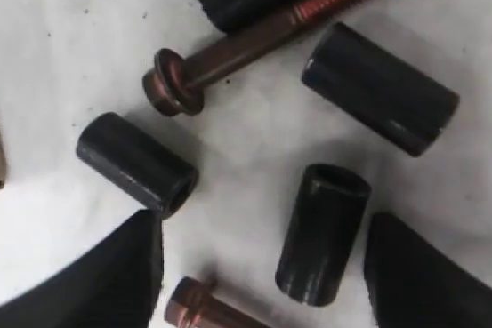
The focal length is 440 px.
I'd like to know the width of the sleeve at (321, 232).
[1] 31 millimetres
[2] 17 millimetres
2
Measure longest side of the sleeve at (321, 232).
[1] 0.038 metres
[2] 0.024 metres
1
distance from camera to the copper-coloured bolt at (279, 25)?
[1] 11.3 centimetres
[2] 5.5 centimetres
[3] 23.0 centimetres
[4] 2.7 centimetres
1
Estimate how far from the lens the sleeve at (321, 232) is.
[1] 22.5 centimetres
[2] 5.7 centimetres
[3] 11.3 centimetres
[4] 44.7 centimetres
3
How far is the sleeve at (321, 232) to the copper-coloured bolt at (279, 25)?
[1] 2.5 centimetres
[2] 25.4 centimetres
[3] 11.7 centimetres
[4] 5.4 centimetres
4
